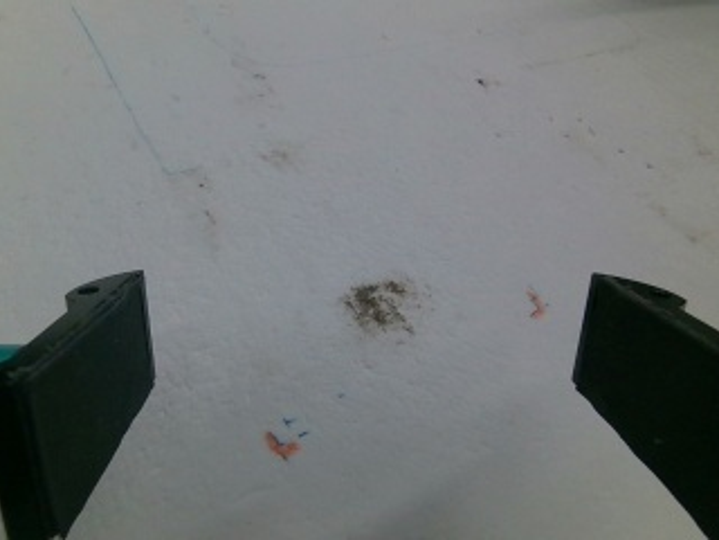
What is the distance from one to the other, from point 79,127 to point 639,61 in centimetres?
31.8

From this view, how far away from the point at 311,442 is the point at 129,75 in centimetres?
17.3

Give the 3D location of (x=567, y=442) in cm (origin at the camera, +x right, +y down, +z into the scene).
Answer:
(5.9, 4.9, 14.5)

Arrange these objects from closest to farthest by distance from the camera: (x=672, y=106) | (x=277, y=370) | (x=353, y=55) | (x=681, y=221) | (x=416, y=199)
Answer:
(x=277, y=370), (x=416, y=199), (x=681, y=221), (x=353, y=55), (x=672, y=106)

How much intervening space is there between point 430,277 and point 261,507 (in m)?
0.09

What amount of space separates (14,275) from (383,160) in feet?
0.46

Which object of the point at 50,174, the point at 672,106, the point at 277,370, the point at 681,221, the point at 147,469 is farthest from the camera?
the point at 672,106

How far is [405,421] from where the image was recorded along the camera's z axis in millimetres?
137

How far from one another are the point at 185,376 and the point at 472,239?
11.4cm

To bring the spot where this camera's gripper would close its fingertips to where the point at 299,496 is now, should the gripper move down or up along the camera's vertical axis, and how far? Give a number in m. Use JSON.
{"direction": "down", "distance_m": 0.048}

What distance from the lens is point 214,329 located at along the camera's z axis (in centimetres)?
14.0

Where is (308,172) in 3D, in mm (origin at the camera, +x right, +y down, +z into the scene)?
(-20, -38, 190)

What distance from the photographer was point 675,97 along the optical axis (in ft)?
0.96

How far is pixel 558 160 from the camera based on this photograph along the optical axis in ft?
0.76

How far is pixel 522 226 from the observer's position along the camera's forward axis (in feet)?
0.65

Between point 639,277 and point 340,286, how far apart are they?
11.7 cm

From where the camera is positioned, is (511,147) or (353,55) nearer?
(511,147)

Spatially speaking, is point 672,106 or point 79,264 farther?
point 672,106

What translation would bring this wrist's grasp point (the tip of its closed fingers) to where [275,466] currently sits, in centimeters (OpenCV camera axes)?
(-2.0, 4.2, 0.7)

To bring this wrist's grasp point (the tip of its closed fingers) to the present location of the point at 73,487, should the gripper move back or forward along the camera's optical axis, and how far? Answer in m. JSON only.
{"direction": "back", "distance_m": 0.050}

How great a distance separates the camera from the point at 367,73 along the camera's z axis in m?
0.24

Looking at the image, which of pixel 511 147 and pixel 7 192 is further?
pixel 511 147

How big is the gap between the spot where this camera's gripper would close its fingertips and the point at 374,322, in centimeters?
4.2

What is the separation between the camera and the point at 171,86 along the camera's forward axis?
0.20m

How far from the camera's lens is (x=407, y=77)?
24.7cm

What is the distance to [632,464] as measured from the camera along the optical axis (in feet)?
0.48

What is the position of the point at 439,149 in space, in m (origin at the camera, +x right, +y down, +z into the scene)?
(0.034, -0.052, 0.216)
